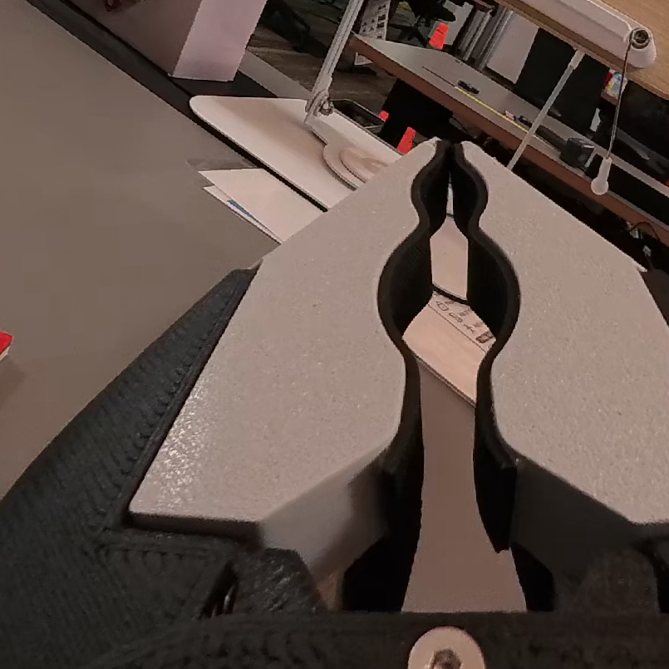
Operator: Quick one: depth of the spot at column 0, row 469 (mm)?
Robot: 186 mm
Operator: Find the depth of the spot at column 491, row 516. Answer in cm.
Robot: 21.9 cm
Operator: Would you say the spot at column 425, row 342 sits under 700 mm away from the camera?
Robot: yes
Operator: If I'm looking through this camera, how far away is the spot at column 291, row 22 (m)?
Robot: 4.310 m
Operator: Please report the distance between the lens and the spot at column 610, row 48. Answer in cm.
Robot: 33.4 cm
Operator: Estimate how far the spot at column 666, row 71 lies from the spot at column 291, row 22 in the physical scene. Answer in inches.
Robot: 175.5 in
